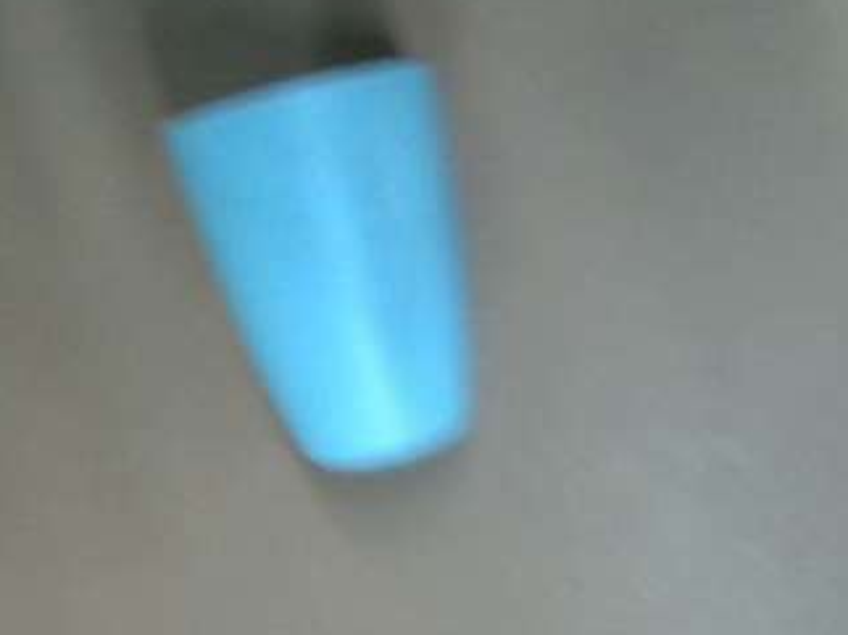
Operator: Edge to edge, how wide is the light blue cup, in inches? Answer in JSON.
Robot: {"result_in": 2.7}
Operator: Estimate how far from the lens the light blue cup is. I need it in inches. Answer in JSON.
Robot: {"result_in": 10.3}
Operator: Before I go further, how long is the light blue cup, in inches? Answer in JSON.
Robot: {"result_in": 4.3}
